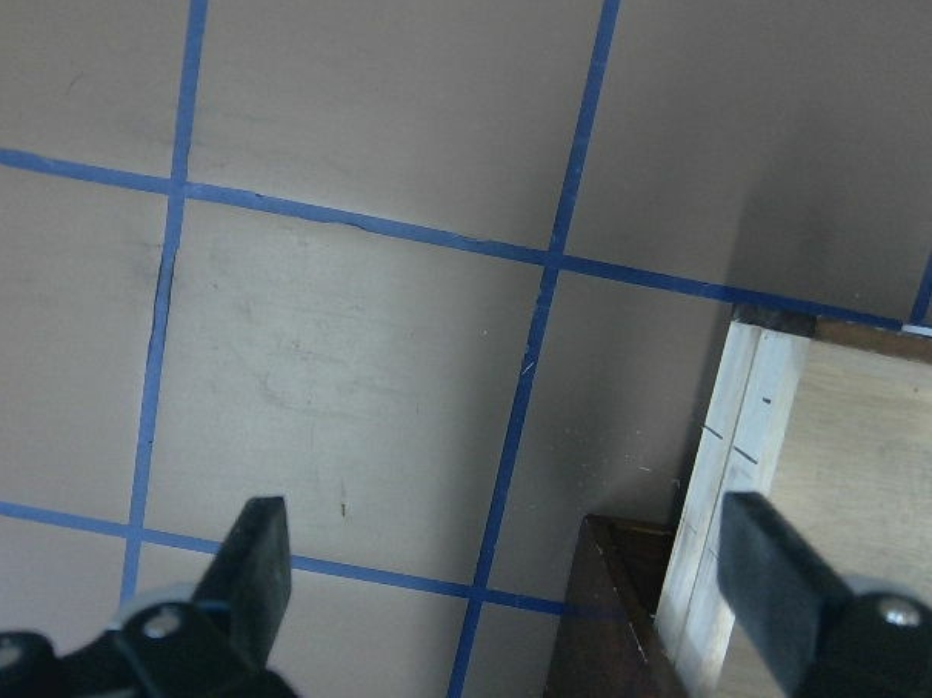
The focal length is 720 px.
In the gripper frame, how far must I translate up or down so I'm aligned with the drawer at [612, 614]? Report lengths in m. No need to be exact. Answer in JSON. Count down as positive.
Answer:
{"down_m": 0.16}
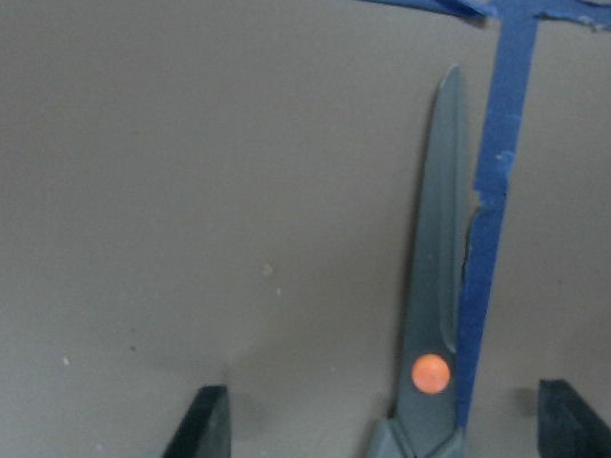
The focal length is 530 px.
In the gripper frame, how far must I translate up or down so I'm aligned with the blades at [435, 294]? Report lengths in m. No need to be exact. Answer in JSON. Positive means down.
Answer:
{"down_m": -0.04}
